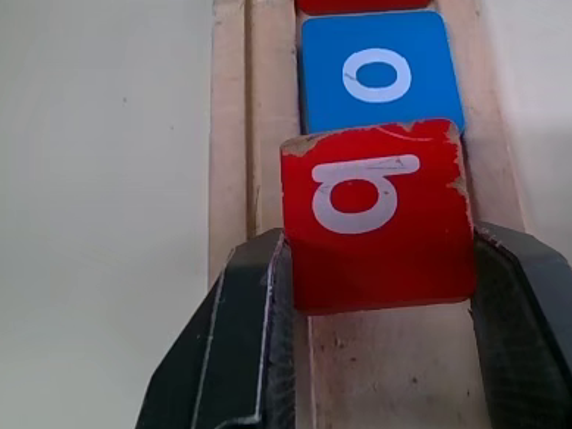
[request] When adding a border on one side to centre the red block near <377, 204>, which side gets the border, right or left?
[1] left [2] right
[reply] [2] right
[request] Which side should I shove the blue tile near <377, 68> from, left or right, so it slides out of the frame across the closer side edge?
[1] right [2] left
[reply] [2] left
